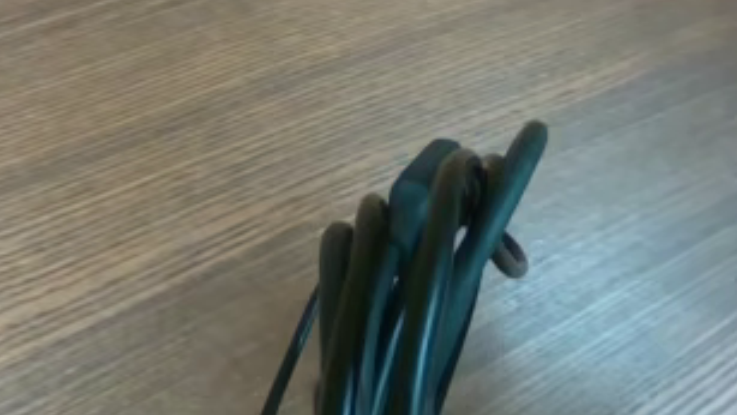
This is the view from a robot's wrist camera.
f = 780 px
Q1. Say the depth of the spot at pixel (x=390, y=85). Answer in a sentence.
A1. Seen from the camera, the spot at pixel (x=390, y=85) lies at a depth of 32.7 centimeters.

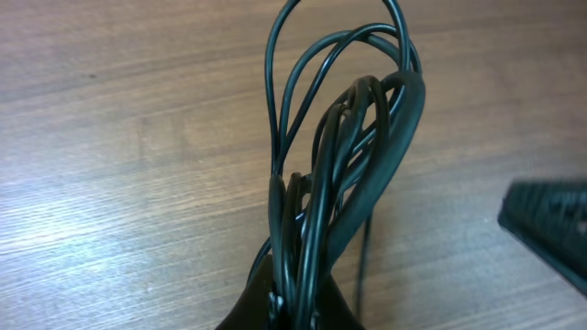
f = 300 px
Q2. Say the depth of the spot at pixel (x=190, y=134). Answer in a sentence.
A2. Seen from the camera, the spot at pixel (x=190, y=134) lies at a depth of 27.1 centimeters.

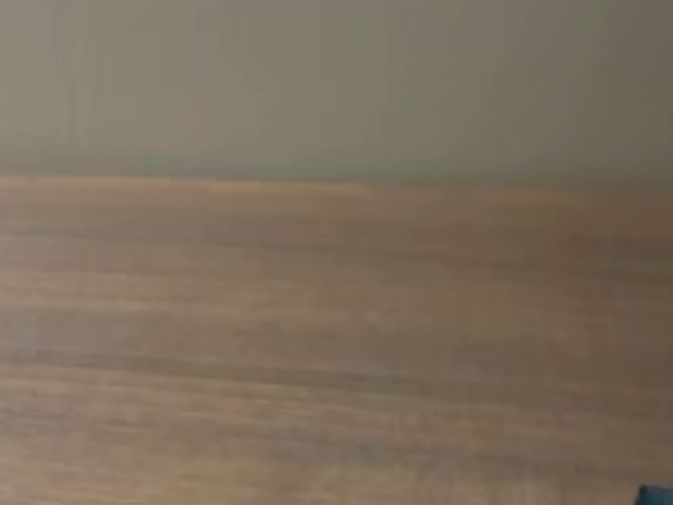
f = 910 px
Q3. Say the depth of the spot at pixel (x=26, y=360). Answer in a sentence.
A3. Seen from the camera, the spot at pixel (x=26, y=360) lies at a depth of 43.9 centimeters.

